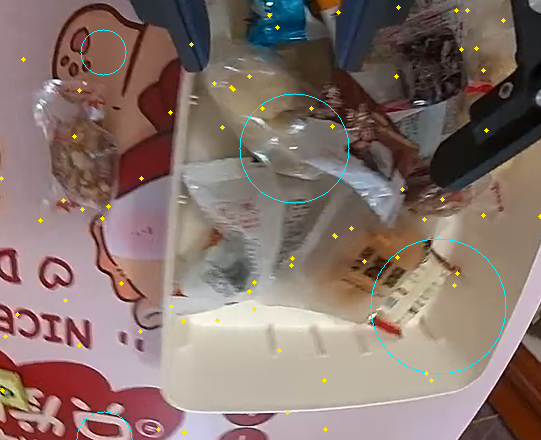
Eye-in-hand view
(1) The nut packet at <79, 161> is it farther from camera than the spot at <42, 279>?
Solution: no
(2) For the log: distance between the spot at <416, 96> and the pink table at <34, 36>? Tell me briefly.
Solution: That's roughly 233 millimetres.
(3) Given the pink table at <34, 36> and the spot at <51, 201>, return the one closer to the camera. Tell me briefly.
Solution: The pink table at <34, 36> is closer.
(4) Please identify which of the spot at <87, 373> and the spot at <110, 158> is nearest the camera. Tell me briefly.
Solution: The spot at <110, 158> is the nearer one.
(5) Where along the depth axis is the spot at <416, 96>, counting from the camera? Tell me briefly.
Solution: 212 millimetres, roughly.
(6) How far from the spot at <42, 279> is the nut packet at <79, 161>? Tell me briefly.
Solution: Estimated: 116 millimetres.
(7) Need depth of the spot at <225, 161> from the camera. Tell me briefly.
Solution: Somewhere near 232 millimetres.
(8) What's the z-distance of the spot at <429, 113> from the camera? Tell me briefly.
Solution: It's roughly 245 millimetres from the lens.
